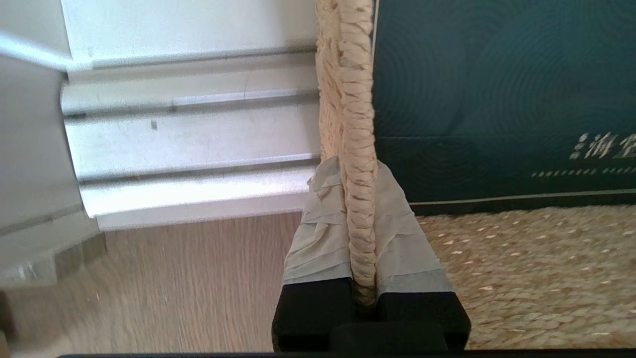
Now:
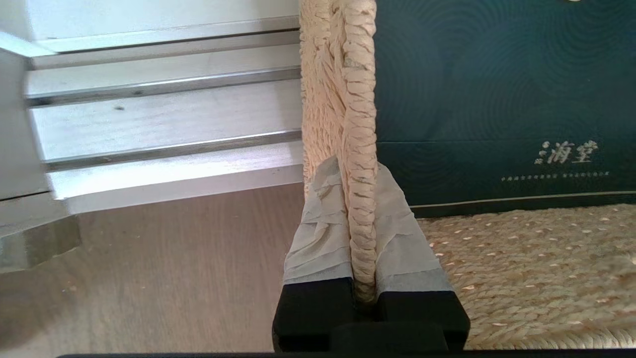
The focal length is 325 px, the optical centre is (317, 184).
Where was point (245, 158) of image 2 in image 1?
[280, 181]
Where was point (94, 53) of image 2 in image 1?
[130, 68]
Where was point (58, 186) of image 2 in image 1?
[88, 203]
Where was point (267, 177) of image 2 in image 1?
[301, 201]
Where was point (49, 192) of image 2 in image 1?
[81, 210]
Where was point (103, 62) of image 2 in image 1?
[138, 78]
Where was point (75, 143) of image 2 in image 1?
[107, 160]
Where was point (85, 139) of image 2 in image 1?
[118, 157]
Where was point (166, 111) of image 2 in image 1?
[200, 129]
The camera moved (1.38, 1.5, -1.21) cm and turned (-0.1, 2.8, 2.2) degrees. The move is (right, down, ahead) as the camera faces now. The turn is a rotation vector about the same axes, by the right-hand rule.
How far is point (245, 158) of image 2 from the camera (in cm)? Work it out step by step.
In image 1: (280, 181)
Lens distortion: small
Without the rotation = (280, 181) rotated by (0.1, -2.8, -2.2) degrees = (264, 182)
Disparity in y = 182 − 158 = 24 px
Pixels from centre = 182 − 184 = -2 px
Depth = (focal length × move down − pixels from centre × move ahead) / disparity = (325 × 1.5 − (-2) × (-1.21)) / 24 = (487.5 − 2.42) / 24 = 485.08 / 24 = 20.2 cm
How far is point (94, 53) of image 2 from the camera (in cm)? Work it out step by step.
In image 1: (130, 68)
Lens distortion: small
Without the rotation = (130, 68) rotated by (0.1, -2.8, -2.2) degrees = (104, 72)
Disparity in y = 72 − 53 = 19 px
Pixels from centre = 72 − 184 = -112 px
Depth = (focal length × move down − pixels from centre × move ahead) / disparity = (325 × 1.5 − (-112) × (-1.21)) / 19 = (487.5 − 135.52) / 19 = 351.98 / 19 = 18.5 cm
